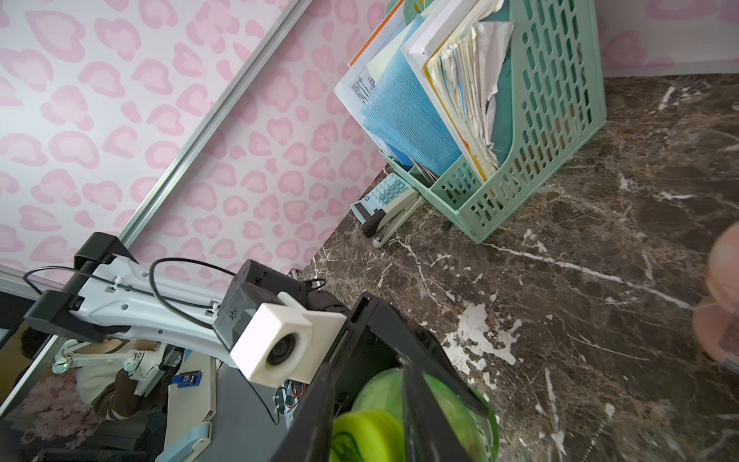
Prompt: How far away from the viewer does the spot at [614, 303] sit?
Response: 294 millimeters

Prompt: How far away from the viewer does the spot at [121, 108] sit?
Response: 525 millimeters

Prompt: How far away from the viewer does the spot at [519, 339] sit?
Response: 336 millimeters

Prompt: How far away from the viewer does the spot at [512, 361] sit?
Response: 331 millimeters

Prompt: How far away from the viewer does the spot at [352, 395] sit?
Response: 182 millimeters

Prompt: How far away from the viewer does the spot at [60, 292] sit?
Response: 276 millimeters

